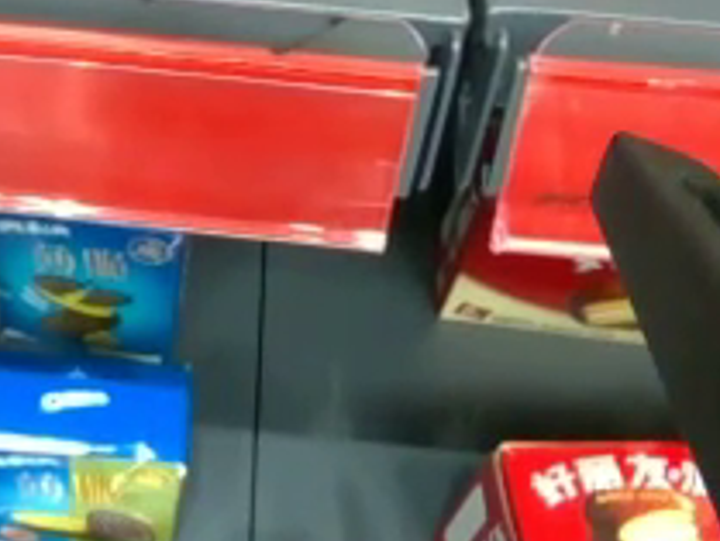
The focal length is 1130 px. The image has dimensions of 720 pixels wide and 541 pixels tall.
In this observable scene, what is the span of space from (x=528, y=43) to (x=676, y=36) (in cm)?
2.7

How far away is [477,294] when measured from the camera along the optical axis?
2.170 ft

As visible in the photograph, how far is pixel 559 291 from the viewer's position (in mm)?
655

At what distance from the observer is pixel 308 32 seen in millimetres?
221

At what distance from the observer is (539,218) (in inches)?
9.60

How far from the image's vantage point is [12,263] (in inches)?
21.54

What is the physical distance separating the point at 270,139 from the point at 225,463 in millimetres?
405

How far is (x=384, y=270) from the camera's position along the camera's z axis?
684mm

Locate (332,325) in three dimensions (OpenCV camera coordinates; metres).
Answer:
(-0.019, 0.031, 0.662)

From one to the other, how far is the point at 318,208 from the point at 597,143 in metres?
0.056

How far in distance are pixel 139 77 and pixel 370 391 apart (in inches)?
17.59

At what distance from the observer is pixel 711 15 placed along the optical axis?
9.26 inches

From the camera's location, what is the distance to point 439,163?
0.275 meters

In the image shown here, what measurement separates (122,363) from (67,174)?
0.267 meters

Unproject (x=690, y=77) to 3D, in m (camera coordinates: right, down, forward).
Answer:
(0.061, -0.037, 0.233)

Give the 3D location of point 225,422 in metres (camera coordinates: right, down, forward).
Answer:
(-0.075, 0.083, 0.622)

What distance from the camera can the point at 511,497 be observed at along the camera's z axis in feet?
1.708
